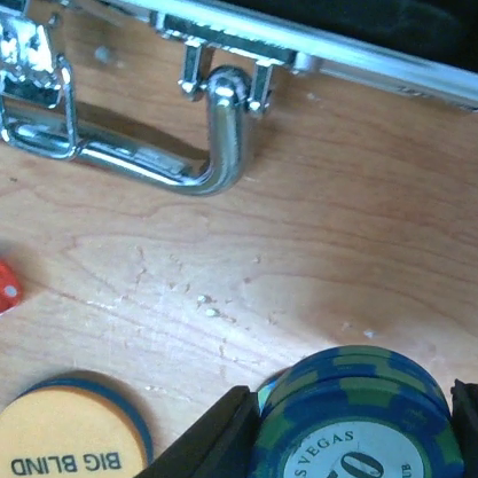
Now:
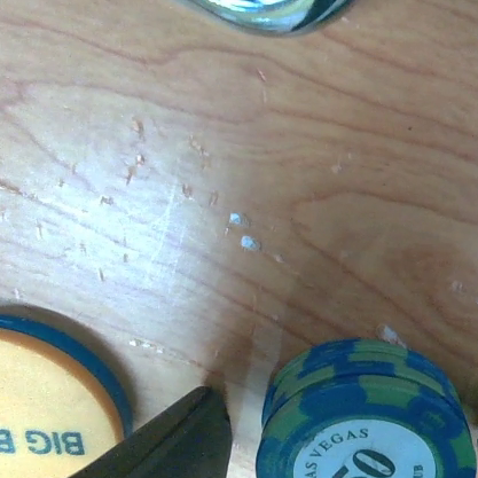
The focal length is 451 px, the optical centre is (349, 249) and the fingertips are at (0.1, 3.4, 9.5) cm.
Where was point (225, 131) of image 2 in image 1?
[188, 248]
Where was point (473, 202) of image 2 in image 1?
[343, 269]
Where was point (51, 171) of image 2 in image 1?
[92, 284]
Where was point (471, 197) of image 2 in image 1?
[341, 266]
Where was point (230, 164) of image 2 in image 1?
[194, 266]
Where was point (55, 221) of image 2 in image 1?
[96, 314]
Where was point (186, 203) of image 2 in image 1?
[171, 293]
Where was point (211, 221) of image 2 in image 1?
[188, 302]
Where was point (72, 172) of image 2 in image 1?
[105, 283]
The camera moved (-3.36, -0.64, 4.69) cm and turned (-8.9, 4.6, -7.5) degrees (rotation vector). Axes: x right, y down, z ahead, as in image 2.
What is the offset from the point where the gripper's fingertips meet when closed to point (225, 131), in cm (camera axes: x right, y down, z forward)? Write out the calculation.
In image 1: (188, 248)
Lens distortion: small
Corrected for the turn = (188, 248) rotated by (8.9, -4.6, 7.5) degrees = (149, 152)
Parallax in x = 149 - 225 = -76 px
Pixels from centre = 149 - 349 = -200 px
Depth = (focal length * move right - pixels from centre * move ahead) / parallax = (451 * (-3.36) - (-200) * 4.69) / (-76) = (-1515.36 - (-938)) / (-76) = -577.36 / (-76) = 7.6 cm
Right of the camera = (x - centre x) * depth / focal length = (225 - 349) * 7.6 / 451 = -2.1 cm
Down from the camera = (y - centre y) * depth / focal length = (131 - 249) * 7.6 / 451 = -2.0 cm
From the fingertips = (right, down, depth) - fingertips = (-2.1, -2.0, 7.6) - (0.1, 3.4, 9.5) = (-2.2, -5.4, -1.9) cm
Between the fingers? no
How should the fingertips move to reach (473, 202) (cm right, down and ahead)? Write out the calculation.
In image 1: (343, 269)
Lens distortion: small
Corrected for the turn = (343, 269) rotated by (8.9, -4.6, 7.5) degrees = (309, 195)
Parallax in x = 309 - 473 = -164 px
Pixels from centre = 309 - 349 = -40 px
Depth = (focal length * move right - pixels from centre * move ahead) / parallax = (451 * (-3.36) - (-40) * 4.69) / (-164) = (-1515.36 - (-187.6)) / (-164) = -1327.76 / (-164) = 8.1 cm
Right of the camera = (x - centre x) * depth / focal length = (473 - 349) * 8.1 / 451 = 2.2 cm
Down from the camera = (y - centre y) * depth / focal length = (202 - 249) * 8.1 / 451 = -0.8 cm
From the fingertips = (right, down, depth) - fingertips = (2.2, -0.8, 8.1) - (0.1, 3.4, 9.5) = (2.1, -4.2, -1.4) cm
Between the fingers? no
